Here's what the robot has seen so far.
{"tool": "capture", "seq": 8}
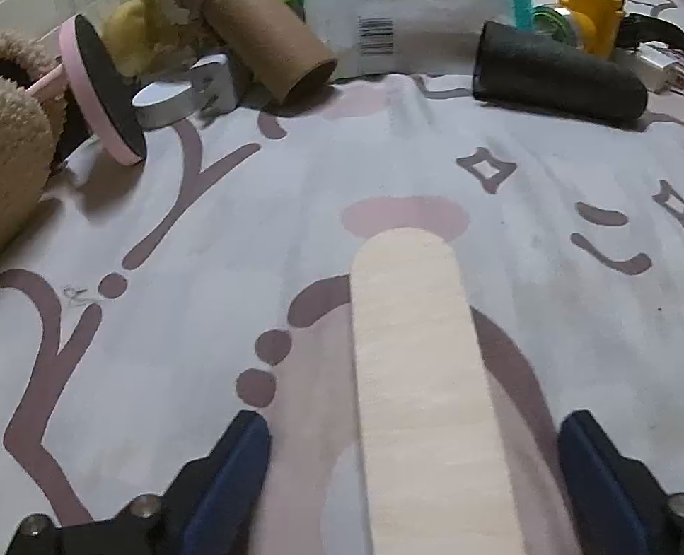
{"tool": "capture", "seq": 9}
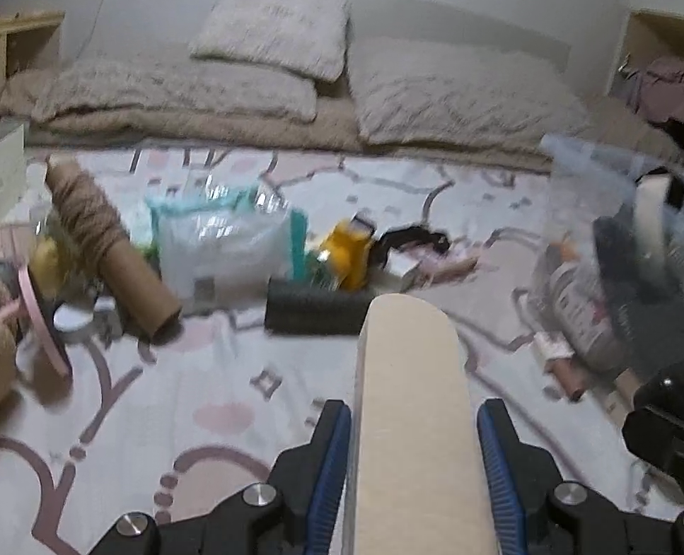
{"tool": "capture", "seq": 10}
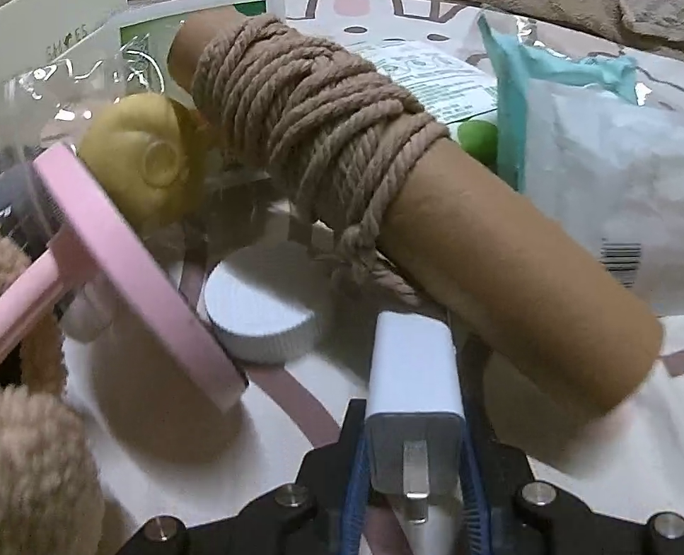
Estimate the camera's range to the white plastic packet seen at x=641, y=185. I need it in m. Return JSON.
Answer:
{"estimate_m": 0.136}
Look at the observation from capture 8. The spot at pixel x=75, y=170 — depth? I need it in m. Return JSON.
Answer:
{"estimate_m": 0.231}
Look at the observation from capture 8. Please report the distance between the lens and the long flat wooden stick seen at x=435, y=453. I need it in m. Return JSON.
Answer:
{"estimate_m": 0.100}
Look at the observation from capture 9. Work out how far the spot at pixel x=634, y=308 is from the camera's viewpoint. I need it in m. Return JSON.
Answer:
{"estimate_m": 0.306}
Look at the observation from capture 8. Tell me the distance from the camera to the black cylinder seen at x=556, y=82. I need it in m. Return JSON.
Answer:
{"estimate_m": 0.200}
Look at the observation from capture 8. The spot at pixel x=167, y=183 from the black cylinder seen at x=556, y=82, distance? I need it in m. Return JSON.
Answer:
{"estimate_m": 0.210}
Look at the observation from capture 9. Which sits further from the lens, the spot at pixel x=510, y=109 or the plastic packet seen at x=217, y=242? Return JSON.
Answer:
{"estimate": "spot at pixel x=510, y=109"}
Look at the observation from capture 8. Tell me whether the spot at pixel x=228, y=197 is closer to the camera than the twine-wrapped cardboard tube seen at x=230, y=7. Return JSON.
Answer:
{"estimate": true}
